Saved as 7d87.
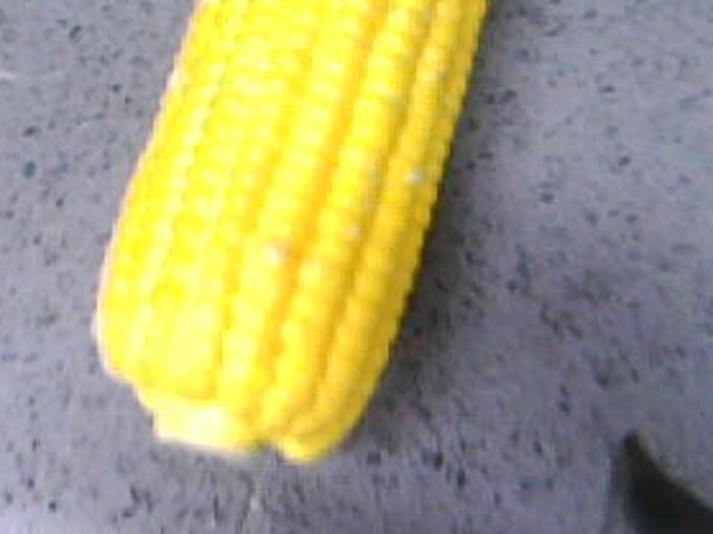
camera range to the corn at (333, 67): 200 millimetres
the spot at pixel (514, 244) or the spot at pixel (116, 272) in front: the spot at pixel (116, 272)
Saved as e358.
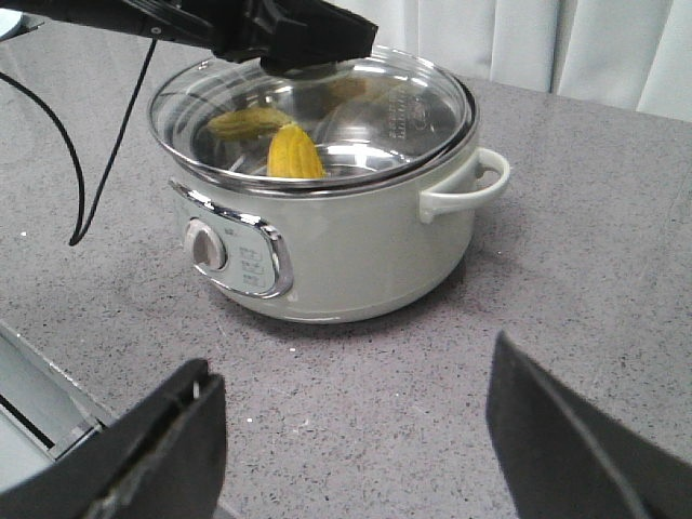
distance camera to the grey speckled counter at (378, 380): 379 millimetres
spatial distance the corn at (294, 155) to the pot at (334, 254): 131 millimetres
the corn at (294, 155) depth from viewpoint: 447 millimetres
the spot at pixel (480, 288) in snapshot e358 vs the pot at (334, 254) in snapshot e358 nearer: the pot at (334, 254) in snapshot e358
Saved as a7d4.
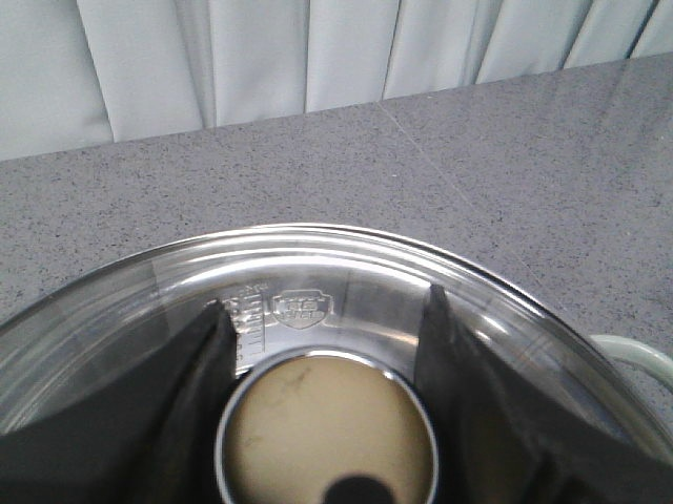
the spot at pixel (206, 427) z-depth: 101 millimetres
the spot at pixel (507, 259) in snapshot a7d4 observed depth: 405 millimetres
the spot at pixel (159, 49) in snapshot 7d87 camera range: 248 millimetres
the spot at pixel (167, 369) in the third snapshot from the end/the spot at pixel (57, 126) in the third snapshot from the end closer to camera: the spot at pixel (167, 369) in the third snapshot from the end
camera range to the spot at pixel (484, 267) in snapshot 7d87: 242 millimetres
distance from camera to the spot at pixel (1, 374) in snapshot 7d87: 234 millimetres
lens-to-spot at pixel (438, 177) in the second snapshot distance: 347 millimetres
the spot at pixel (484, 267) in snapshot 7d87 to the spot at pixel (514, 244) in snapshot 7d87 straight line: 7 millimetres
